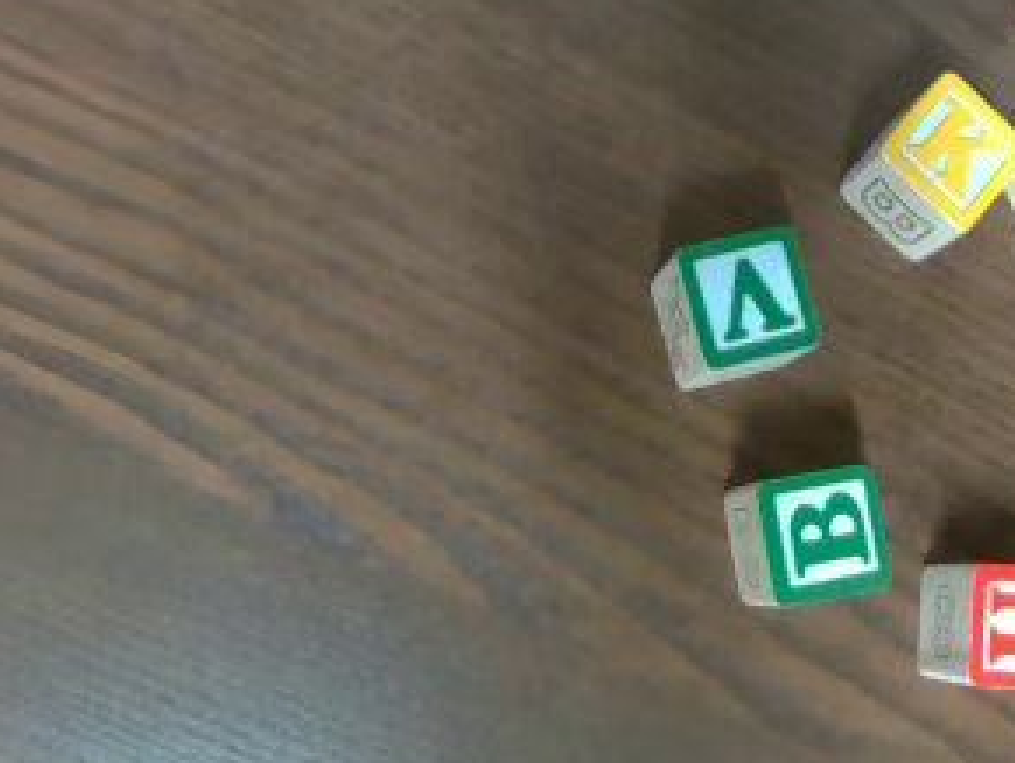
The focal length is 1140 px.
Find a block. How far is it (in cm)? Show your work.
Pixel: (950, 152)
Endpoints: (892, 126), (981, 215)
Span in the image = √((981 − 892)² + (215 − 126)²) = 126 px
True span ≈ 3.1 cm
Distance from the camera = focal length × true span / span in the image = 1140 × 3.1 / 126 = 28.0 cm
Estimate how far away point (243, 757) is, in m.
0.276
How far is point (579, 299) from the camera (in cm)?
29.4
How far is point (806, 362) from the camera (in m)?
0.304
